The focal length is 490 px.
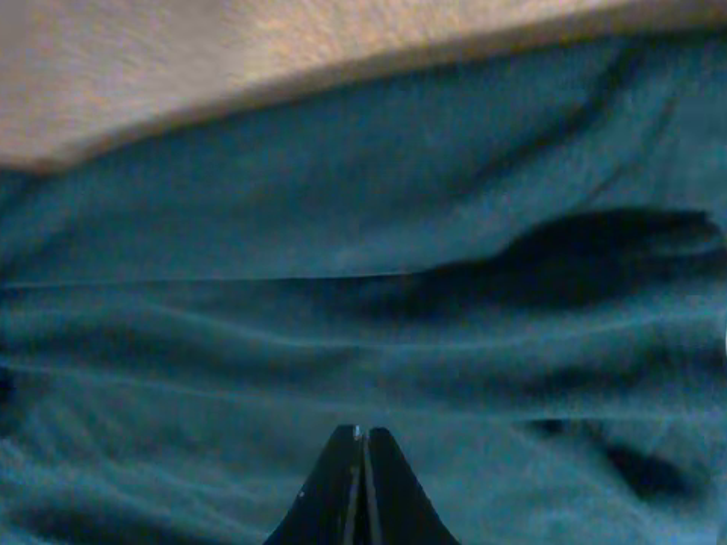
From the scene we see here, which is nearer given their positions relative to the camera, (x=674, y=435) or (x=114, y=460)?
(x=674, y=435)

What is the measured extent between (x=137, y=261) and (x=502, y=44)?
0.17 m

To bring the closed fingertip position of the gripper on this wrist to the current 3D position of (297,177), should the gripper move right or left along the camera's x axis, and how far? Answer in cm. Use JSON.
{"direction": "left", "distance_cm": 2.4}

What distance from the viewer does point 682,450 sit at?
197 millimetres

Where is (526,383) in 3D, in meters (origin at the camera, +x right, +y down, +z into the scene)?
(0.062, 0.042, 0.188)

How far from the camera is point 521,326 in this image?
0.537ft

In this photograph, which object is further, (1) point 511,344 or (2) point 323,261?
(2) point 323,261

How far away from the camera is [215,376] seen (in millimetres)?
237

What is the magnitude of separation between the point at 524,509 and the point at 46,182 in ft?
0.88

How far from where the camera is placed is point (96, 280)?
0.750 ft

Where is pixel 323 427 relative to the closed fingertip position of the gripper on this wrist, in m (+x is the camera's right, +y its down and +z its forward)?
(-0.019, 0.042, 0.147)

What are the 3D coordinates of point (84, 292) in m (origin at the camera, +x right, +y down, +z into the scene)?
(-0.136, 0.010, 0.237)

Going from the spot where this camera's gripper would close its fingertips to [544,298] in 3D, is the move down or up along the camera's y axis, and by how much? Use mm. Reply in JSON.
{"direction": "up", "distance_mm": 26}

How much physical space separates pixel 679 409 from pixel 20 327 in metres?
0.31

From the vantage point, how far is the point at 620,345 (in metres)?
0.17

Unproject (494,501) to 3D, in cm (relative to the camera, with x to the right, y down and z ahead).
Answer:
(6.3, 11.0, 23.6)

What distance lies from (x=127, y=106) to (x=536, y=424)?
0.21 meters

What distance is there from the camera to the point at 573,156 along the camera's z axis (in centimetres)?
15.7

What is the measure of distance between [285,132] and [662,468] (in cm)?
20.4

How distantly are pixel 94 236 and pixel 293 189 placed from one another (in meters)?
0.10

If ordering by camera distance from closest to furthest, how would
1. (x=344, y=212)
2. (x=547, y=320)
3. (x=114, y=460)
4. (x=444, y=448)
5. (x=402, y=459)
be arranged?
(x=402, y=459), (x=547, y=320), (x=344, y=212), (x=444, y=448), (x=114, y=460)

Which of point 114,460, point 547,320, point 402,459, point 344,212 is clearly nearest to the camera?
point 402,459

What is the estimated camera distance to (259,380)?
0.754ft

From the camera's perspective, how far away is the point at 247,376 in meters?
0.23

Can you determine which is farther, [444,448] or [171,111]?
[444,448]

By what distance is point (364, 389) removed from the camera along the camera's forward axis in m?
0.21

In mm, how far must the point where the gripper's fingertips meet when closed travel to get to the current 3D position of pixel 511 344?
91
